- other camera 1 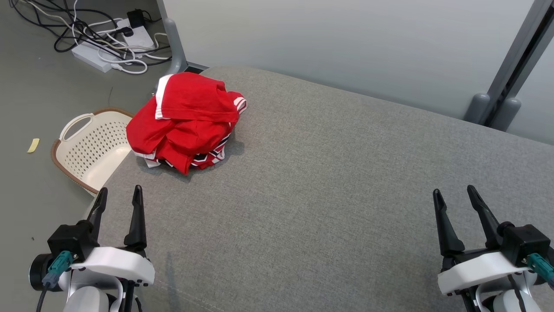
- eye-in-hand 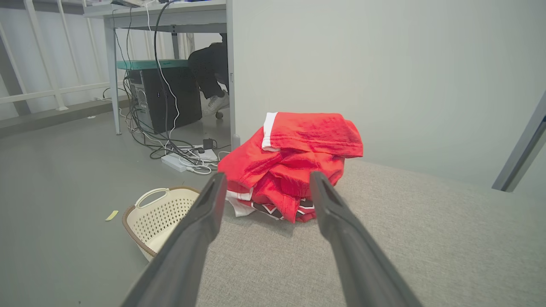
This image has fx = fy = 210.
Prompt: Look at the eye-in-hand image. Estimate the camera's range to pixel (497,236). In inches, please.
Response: It's 11.1 in away.

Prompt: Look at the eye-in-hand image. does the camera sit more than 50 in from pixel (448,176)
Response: No

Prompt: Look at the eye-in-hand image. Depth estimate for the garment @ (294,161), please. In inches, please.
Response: Roughly 11.3 in.

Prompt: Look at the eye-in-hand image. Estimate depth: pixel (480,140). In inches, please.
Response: About 24.3 in from the camera.

